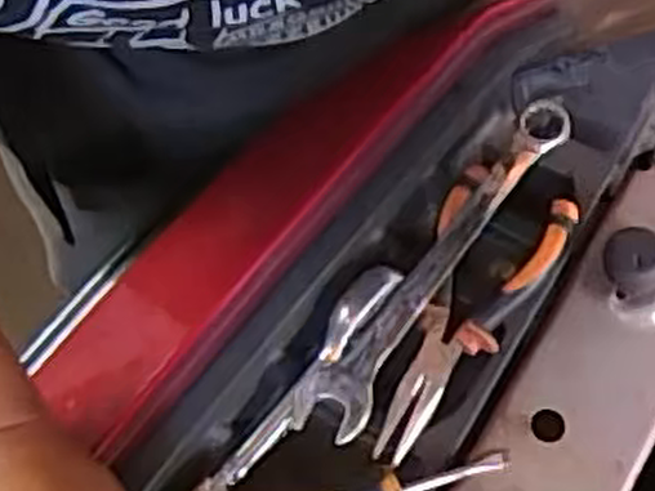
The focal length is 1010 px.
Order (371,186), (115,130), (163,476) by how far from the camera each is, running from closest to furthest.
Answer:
(163,476) → (371,186) → (115,130)

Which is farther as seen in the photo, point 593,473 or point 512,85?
point 512,85

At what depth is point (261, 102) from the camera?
55.9 cm

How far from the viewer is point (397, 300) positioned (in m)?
0.479

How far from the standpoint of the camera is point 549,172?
0.518 metres

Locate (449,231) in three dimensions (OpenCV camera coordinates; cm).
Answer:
(6.0, -0.7, 49.5)

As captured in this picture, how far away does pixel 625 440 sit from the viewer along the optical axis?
1.518ft

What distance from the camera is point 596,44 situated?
53.5 cm

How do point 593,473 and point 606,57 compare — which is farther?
point 606,57

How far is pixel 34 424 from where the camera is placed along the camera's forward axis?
0.412m

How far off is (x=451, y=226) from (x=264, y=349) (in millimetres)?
110

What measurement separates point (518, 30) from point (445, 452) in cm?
23.3

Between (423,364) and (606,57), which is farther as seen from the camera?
(606,57)

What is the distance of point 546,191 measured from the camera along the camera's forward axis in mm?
517

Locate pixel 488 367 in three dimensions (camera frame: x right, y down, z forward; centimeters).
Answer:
(7.6, 5.8, 48.0)

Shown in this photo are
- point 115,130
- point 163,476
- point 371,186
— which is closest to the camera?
point 163,476

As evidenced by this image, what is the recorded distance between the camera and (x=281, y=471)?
0.464 meters

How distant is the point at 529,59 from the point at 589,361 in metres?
0.166

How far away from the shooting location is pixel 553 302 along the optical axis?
491 mm

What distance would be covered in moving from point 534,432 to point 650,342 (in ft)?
0.241

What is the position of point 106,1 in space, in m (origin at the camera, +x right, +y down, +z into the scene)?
(-0.081, -0.090, 0.375)

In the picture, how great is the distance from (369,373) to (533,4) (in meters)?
0.225

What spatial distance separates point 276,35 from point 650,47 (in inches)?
8.20
